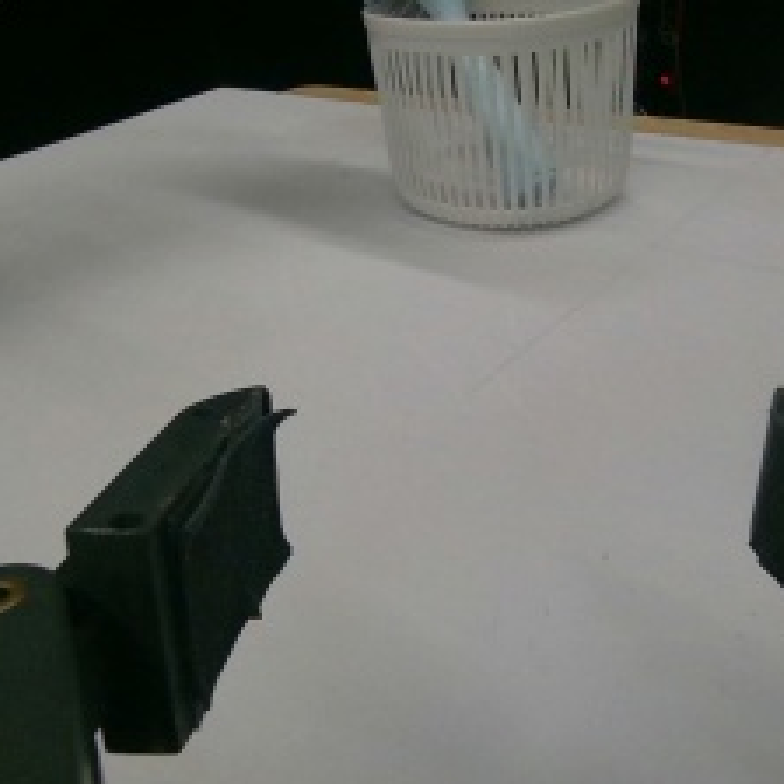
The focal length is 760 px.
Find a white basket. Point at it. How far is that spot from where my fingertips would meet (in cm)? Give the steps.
Where the fingertips would meet: pixel (517, 464), depth ~ 11.2 cm
White basket: pixel (505, 82), depth ~ 32.0 cm
Forward = object depth - fingertip depth = 32.0 - 11.2 = 20.8 cm
Right of the fingertips ~ 1.2 cm
Down from the fingertips ~ -14.9 cm
Total distance = sqrt(forward**2 + right**2 + down**2) = sqrt(20.8**2 + 1.2**2 + (-14.9)**2) = 25.6 cm
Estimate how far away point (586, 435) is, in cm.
23.5
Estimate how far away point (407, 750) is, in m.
0.158
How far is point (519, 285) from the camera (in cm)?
32.0
